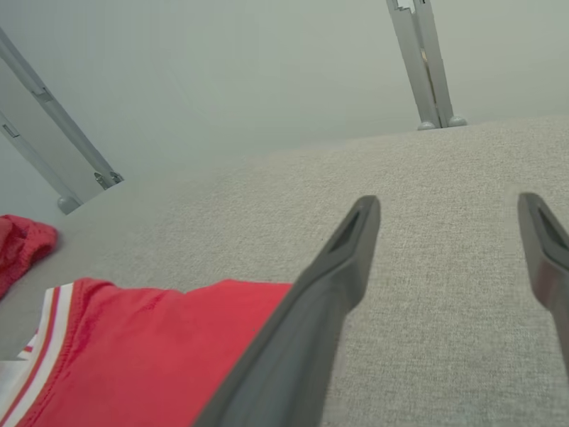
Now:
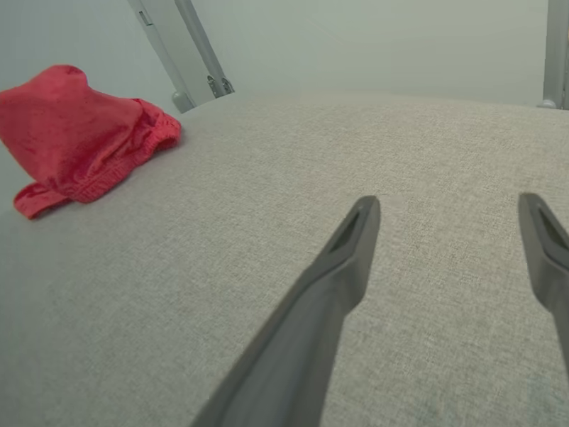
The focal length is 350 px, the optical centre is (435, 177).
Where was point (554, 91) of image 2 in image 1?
[429, 112]
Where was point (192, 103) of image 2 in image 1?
[79, 203]
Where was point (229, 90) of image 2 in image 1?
[118, 181]
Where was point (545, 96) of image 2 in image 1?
[423, 118]
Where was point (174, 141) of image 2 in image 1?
[50, 247]
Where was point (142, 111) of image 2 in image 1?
[12, 226]
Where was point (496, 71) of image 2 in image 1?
[374, 107]
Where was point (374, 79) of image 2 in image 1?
[266, 138]
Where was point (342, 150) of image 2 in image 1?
[213, 214]
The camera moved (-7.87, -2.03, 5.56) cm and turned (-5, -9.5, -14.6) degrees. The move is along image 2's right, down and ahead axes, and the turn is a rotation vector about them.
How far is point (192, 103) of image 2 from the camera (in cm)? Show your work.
In image 1: (79, 203)
Lens distortion: too large to triangulate
Depth by eye ≈ 103.9 cm
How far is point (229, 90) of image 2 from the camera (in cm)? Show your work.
In image 1: (118, 181)
Lens distortion: too large to triangulate
Depth by eye ≈ 111.3 cm
